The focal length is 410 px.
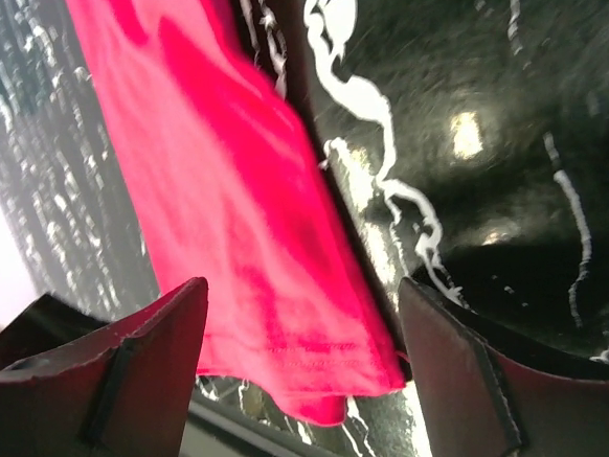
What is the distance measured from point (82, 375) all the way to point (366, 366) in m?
0.12

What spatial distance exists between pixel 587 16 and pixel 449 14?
0.03 m

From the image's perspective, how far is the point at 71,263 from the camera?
18.30 inches

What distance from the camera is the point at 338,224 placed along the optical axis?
16.2 cm

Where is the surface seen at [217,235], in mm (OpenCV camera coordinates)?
(-43, 4, 202)

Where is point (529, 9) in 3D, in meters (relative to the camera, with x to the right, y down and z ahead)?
(0.055, -0.053, 0.099)

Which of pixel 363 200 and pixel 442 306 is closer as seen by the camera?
pixel 442 306

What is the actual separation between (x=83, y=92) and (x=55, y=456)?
294 mm

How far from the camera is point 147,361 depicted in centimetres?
9.2

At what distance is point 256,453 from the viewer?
0.29 metres

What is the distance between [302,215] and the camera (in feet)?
0.54

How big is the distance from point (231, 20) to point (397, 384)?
16.1 centimetres

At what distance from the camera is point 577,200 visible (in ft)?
0.34

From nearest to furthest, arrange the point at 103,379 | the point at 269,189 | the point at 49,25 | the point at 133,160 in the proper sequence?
the point at 103,379, the point at 269,189, the point at 133,160, the point at 49,25

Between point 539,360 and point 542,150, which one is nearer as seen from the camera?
point 539,360

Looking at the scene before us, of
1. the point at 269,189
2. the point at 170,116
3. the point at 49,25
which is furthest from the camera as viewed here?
the point at 49,25

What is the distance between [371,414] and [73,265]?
401 millimetres

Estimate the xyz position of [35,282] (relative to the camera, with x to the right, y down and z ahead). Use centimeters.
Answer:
(-43.4, 8.8, 65.5)

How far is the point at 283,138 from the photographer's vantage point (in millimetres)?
160

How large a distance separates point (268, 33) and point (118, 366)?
0.13m

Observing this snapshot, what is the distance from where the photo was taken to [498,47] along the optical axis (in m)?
0.11

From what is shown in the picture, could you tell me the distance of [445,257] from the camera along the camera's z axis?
13.6cm

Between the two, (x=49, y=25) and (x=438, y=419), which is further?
(x=49, y=25)
